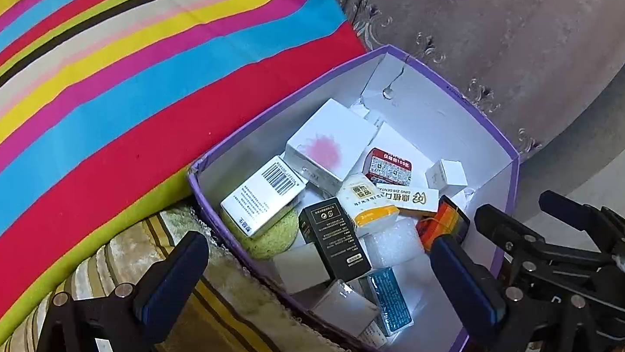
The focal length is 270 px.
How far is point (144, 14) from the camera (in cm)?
27.3
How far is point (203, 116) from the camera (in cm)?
20.4
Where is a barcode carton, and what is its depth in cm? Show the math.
Location: (269, 193)
Endpoints: (235, 222), (294, 172)
Size in pixels = √((294 − 235)² + (222 − 172)²) = 77 px
True size ≈ 6.7 cm
Distance = focal length × true size ÷ size in pixels = 270 × 6.7 ÷ 77 = 23.5 cm
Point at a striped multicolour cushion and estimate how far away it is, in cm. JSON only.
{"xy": [131, 38], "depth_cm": 23.9}
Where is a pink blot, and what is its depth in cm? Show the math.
Location: (324, 150)
Endpoints: (312, 140), (338, 164)
Size in pixels = √((338 − 312)² + (164 − 140)²) = 35 px
True size ≈ 3.5 cm
Distance = focal length × true size ÷ size in pixels = 270 × 3.5 ÷ 35 = 27.0 cm
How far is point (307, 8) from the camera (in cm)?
33.2
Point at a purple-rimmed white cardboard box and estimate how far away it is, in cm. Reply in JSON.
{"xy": [426, 109], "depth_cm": 36.4}
